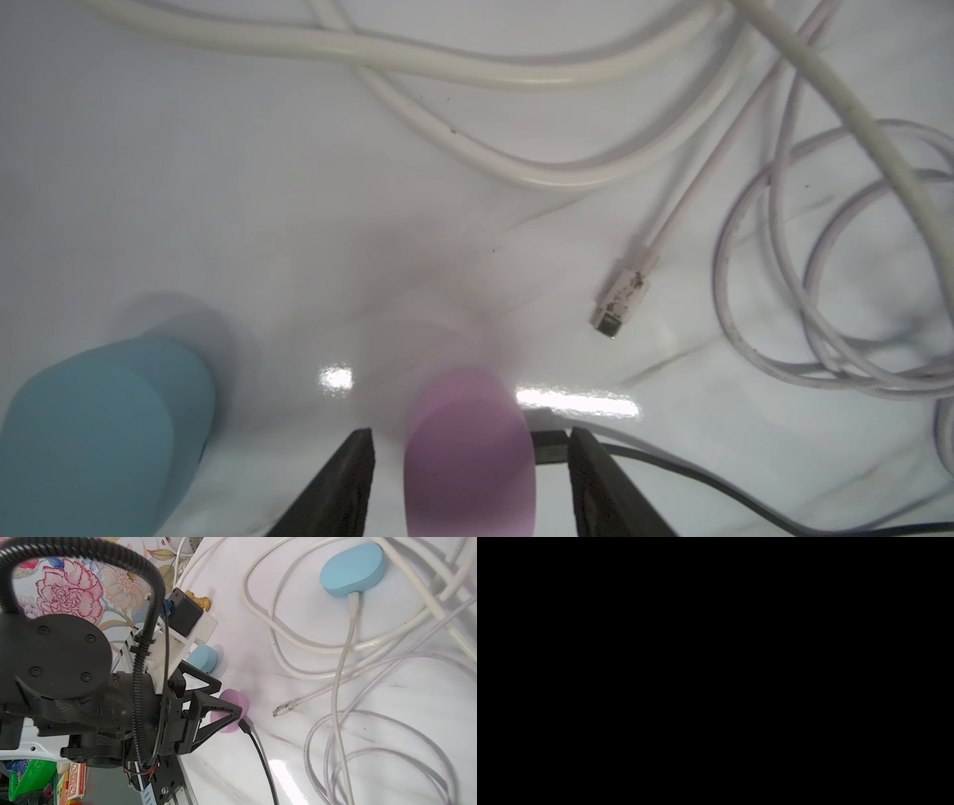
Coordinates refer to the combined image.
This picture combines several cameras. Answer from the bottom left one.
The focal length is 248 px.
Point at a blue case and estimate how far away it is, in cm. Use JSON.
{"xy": [353, 568], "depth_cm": 25.5}
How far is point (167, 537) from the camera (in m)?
0.558
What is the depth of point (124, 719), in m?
0.211
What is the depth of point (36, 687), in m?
0.142
